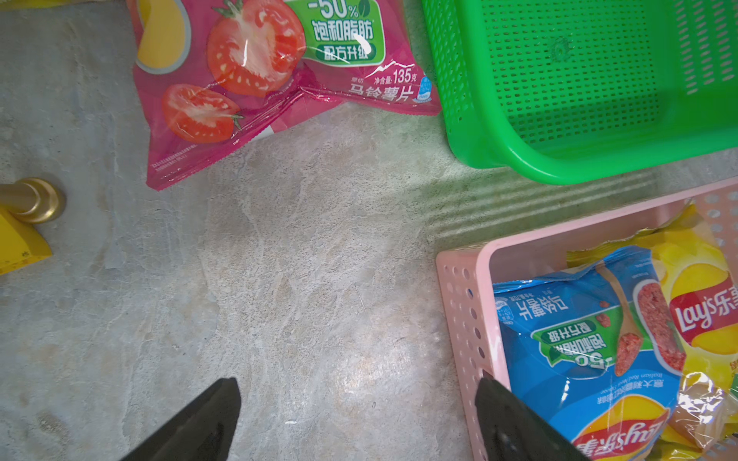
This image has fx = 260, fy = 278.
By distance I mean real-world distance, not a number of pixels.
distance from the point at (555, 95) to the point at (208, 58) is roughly 33.5 centimetres
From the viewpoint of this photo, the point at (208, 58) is 13.7 centimetres away.
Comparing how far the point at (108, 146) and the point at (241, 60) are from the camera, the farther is the point at (108, 146).
